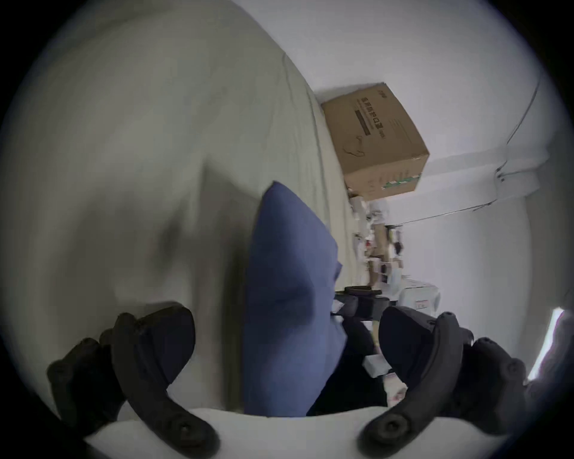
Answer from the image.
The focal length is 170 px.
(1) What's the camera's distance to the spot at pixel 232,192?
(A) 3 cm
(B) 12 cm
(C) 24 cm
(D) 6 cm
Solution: (B) 12 cm
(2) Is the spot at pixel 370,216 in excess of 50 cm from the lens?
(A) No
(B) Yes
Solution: (B) Yes
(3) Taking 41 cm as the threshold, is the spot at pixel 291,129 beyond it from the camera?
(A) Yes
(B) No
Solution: (B) No
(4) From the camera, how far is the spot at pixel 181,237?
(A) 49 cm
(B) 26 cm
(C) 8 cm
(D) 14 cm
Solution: (C) 8 cm
